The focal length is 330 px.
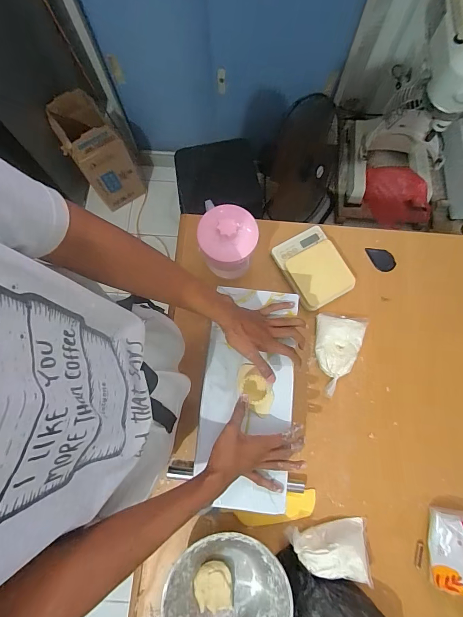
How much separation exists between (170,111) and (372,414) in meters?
1.456

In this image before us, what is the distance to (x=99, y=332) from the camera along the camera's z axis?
1.247 feet

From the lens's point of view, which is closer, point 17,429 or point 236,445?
point 17,429

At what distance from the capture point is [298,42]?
3.641 feet

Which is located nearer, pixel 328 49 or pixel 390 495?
pixel 390 495

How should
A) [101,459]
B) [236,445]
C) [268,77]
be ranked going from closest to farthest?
[101,459]
[236,445]
[268,77]

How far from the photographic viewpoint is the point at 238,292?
2.056ft

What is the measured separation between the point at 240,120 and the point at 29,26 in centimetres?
91.3

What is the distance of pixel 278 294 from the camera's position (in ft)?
2.045

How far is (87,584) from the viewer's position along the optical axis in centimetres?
35.0

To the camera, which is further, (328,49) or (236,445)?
(328,49)

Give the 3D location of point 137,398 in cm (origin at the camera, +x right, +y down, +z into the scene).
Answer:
(-11.6, 11.1, 41.1)

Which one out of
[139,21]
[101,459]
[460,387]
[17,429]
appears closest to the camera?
[17,429]

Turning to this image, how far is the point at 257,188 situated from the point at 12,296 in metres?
1.103

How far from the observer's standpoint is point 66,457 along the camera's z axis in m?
0.318

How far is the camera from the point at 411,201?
1.549 metres

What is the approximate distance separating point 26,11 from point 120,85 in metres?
0.438

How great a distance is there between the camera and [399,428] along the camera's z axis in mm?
695

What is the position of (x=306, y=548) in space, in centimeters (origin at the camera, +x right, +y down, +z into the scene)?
(13.9, 44.4, 60.5)

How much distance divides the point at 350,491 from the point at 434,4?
1541 mm

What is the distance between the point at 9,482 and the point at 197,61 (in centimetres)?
145.0

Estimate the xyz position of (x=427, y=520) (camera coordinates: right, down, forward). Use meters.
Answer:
(0.387, 0.419, 0.639)

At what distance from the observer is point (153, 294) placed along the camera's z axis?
0.448 meters
